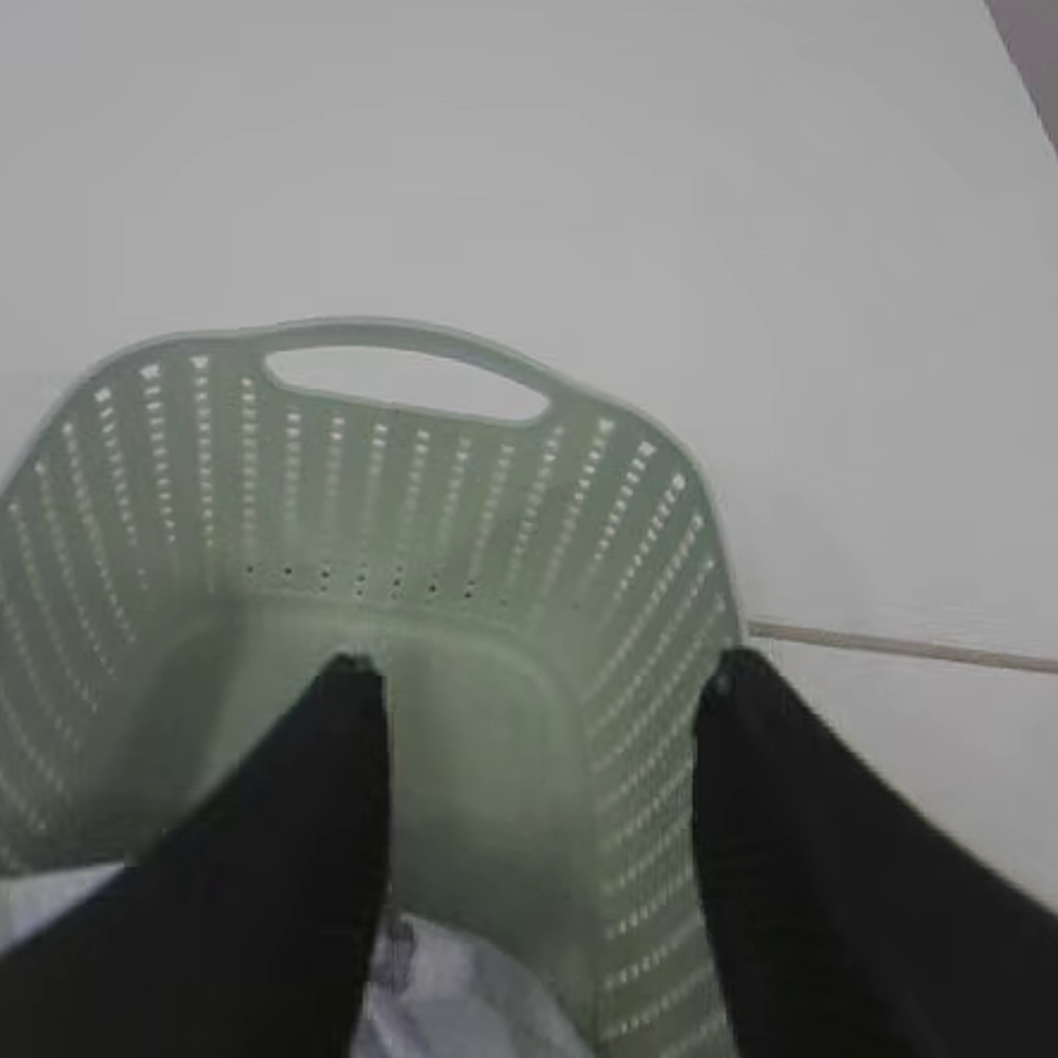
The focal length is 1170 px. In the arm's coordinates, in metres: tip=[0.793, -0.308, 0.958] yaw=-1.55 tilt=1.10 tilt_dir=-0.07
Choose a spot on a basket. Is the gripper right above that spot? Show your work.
Basket: at (376, 536)
Spot straight below the gripper: below the picture
Gap right in the picture ~ -0.012 m
Gap up in the picture ~ 0.121 m
Picture right, in the arm's axes = (cos(yaw), sin(yaw)) = (cos(-1.55), sin(-1.55)) = (0.021, -1.000)
Picture up, in the arm's axes = (-sin(yaw), cos(yaw)) = (1.000, 0.021)
Move = gap right * picture right + gap up * picture up = -0.012 * (0.021, -1.000) + 0.121 * (1.000, 0.021) = (0.121, 0.015) m
Target = tip + move = (0.793, -0.308) + (0.121, 0.015) = (0.914, -0.293) m
Distance to move = sqrt(0.121**2 + 0.015**2) = 0.122 m
Lined up (within 0.02 m)? 0.122 >= 0.02, so no
